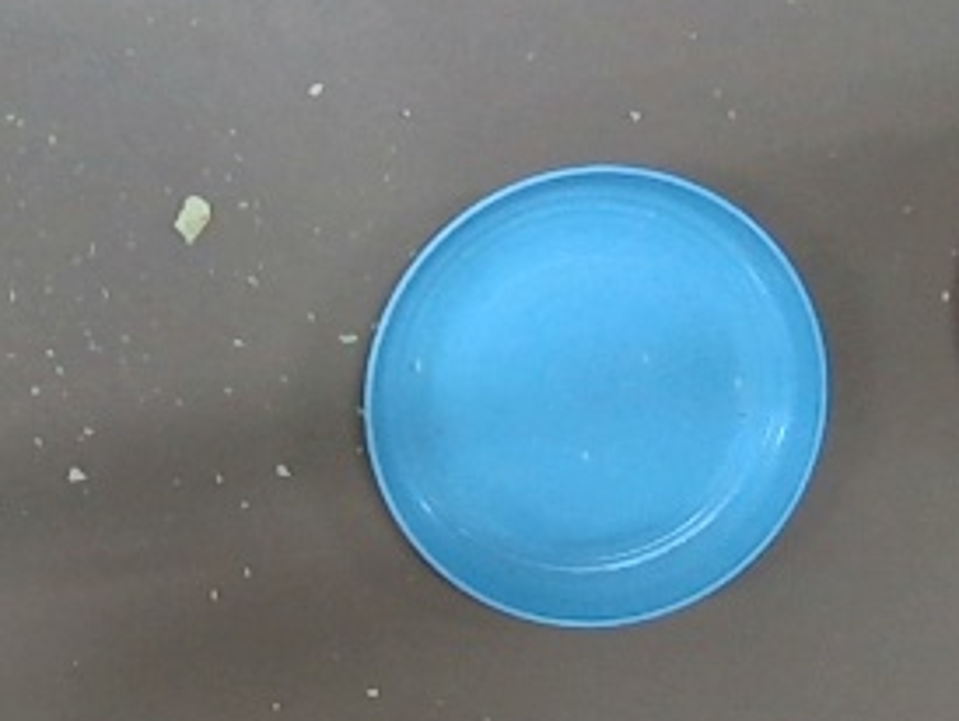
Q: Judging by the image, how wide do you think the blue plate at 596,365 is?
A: 200 mm.
